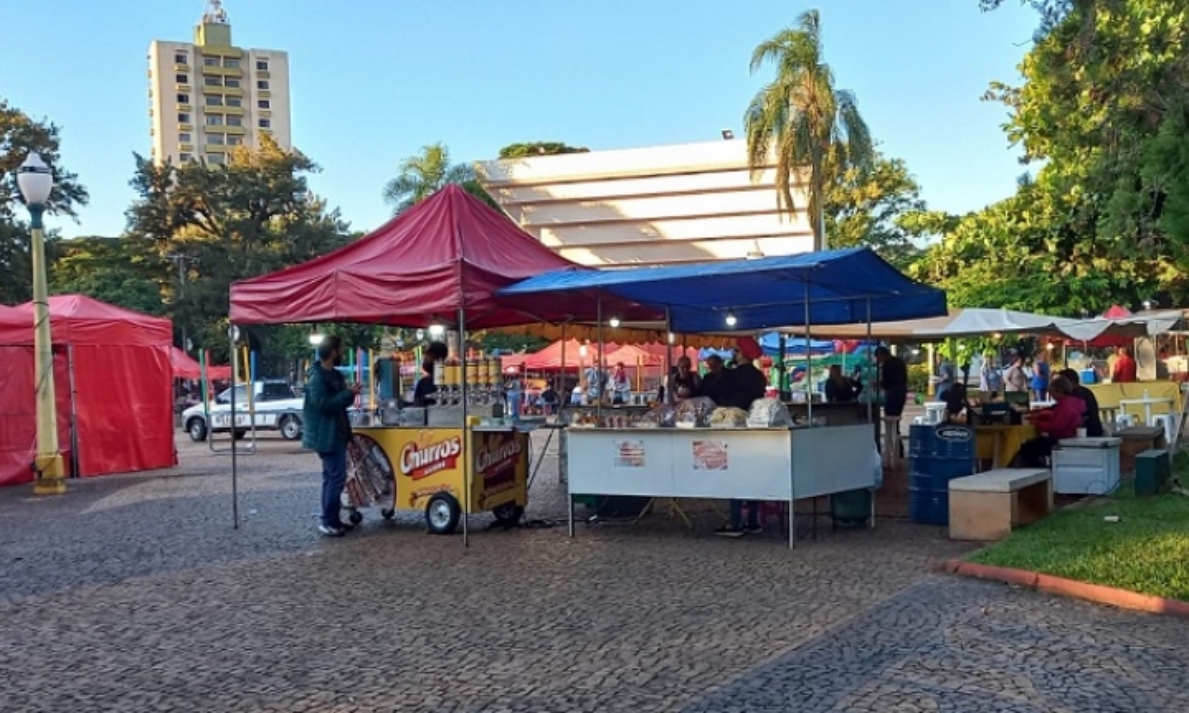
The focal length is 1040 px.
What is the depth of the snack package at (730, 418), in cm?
935.2
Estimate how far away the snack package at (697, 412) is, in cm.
969.5
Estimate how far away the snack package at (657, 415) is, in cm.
987.5
